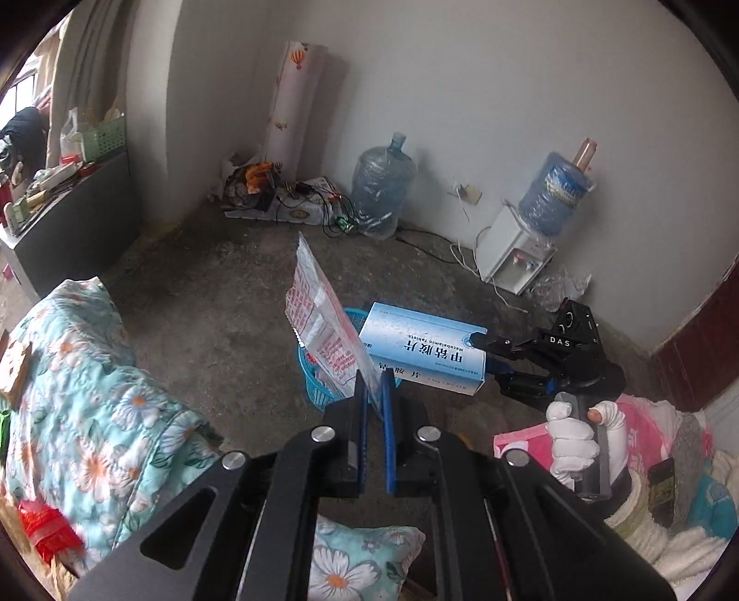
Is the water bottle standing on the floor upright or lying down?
Upright
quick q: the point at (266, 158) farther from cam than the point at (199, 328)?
Yes.
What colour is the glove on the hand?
The glove is white.
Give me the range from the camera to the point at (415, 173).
~45.7 inches.
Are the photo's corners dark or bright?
Some of the corners are dark, with a rounded black edge.
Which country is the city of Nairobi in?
Nairobi is in Kenya.
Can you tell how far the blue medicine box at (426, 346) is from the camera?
~11.5 inches.
